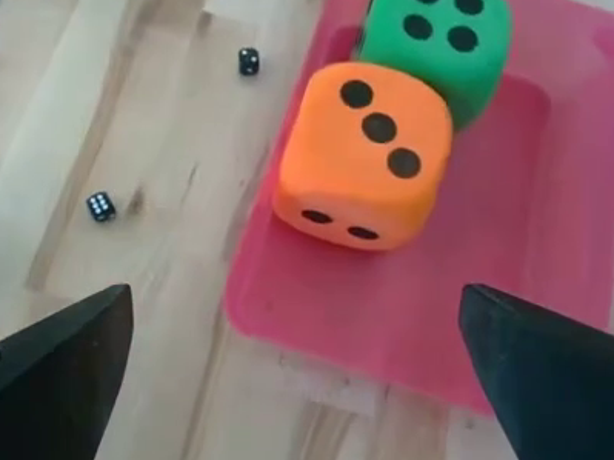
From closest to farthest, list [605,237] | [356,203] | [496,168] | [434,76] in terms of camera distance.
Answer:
[356,203] → [434,76] → [605,237] → [496,168]

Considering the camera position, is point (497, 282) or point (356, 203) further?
point (497, 282)

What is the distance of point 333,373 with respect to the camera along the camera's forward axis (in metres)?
0.30

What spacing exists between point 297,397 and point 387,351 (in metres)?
0.06

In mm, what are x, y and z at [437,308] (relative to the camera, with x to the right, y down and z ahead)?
(80, 48, 319)

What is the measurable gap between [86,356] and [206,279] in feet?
0.73

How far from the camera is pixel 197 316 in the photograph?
0.29 m

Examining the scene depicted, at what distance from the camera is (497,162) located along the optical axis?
35.6cm

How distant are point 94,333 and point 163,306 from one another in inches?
8.55

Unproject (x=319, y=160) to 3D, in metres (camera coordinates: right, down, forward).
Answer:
(0.005, -0.034, 0.248)

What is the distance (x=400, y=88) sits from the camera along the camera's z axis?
264mm

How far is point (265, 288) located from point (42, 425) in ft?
0.78

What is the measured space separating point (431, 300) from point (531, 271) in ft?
0.23

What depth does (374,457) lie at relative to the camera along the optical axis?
0.947ft

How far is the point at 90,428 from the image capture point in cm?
8.2

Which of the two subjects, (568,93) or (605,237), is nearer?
(605,237)

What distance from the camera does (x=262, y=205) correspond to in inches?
12.25

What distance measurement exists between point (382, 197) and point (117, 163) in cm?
17.3

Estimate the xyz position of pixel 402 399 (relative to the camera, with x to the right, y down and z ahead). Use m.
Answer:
(0.055, 0.099, 0.300)

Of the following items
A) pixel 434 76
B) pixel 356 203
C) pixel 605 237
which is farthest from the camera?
pixel 605 237

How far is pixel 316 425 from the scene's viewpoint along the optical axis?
28.8cm

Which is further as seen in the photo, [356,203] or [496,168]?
[496,168]

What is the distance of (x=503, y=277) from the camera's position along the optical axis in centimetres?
33.2
